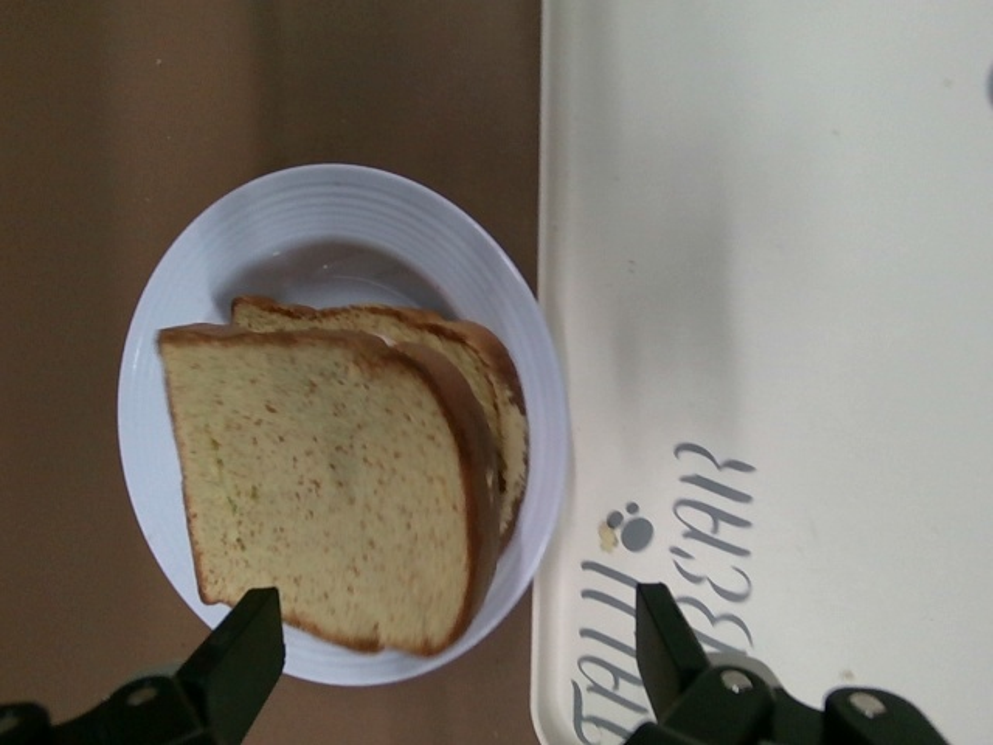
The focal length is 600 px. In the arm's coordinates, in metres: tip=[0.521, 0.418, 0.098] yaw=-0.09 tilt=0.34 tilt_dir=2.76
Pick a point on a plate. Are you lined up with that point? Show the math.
Plate: at (329, 233)
Where the gripper would land: (526, 528)
Error right in the image ≈ -0.087 m
Error up in the image ≈ 0.119 m
Image right, in the arm's axes = (cos(yaw), sin(yaw)) = (cos(-0.09), sin(-0.09)) = (0.996, -0.090)
Image up, in the arm's axes = (-sin(yaw), cos(yaw)) = (0.090, 0.996)
Move = error right * image right + error up * image up = -0.087 * (0.996, -0.090) + 0.119 * (0.090, 0.996) = (-0.076, 0.126) m
Target = tip + move = (0.521, 0.418) + (-0.076, 0.126) = (0.445, 0.544) m
Distance to move = sqrt((-0.076)^2 + 0.126^2) = 0.147 m
Lined up (within 0.02 m)? 0.147 >= 0.02, so no
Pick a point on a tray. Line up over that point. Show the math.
Tray: at (767, 264)
Where the gripper would land: (526, 528)
Error right in the image ≈ 0.087 m
Error up in the image ≈ 0.099 m
Image right, in the arm's axes = (cos(yaw), sin(yaw)) = (cos(-0.09), sin(-0.09)) = (0.996, -0.090)
Image up, in the arm's axes = (-sin(yaw), cos(yaw)) = (0.090, 0.996)
Move = error right * image right + error up * image up = 0.087 * (0.996, -0.090) + 0.099 * (0.090, 0.996) = (0.096, 0.091) m
Target = tip + move = (0.521, 0.418) + (0.096, 0.091) = (0.617, 0.509) m
Distance to move = sqrt(0.096^2 + 0.091^2) = 0.132 m
Lined up before the move (within 0.02 m)? 0.132 >= 0.02, so no
